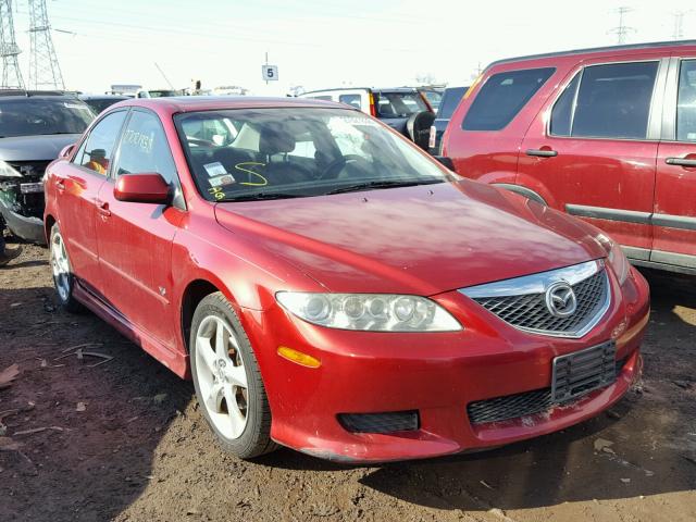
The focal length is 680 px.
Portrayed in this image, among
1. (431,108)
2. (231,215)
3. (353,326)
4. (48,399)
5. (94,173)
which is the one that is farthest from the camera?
(431,108)

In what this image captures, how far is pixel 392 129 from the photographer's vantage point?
178 inches

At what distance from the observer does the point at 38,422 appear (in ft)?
11.6

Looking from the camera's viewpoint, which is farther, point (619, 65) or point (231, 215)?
point (619, 65)

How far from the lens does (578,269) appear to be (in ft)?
9.49

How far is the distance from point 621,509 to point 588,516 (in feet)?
0.48

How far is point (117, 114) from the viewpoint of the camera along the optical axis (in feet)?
15.1

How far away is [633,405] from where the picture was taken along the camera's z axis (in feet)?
11.5

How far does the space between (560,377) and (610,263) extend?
2.64 ft

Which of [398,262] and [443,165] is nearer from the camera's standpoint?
[398,262]

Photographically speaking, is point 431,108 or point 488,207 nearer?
point 488,207

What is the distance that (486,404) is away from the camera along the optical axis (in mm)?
2561

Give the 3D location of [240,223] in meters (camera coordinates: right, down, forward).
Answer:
(-0.48, -0.17, 3.06)

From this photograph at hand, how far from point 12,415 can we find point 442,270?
2.47 metres

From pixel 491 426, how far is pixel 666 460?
986 millimetres

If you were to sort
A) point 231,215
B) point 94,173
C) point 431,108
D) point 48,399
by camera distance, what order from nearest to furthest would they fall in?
point 231,215 → point 48,399 → point 94,173 → point 431,108

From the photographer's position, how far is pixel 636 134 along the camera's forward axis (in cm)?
488

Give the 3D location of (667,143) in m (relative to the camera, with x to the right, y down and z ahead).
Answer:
(2.20, -0.81, 4.68)

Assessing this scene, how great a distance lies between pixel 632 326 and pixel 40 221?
620 cm

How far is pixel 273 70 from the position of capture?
27438mm

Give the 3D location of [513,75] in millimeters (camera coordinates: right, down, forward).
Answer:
(1419, -1587, 5824)

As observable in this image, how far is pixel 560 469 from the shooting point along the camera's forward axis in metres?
2.93

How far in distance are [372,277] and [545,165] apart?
3.19m
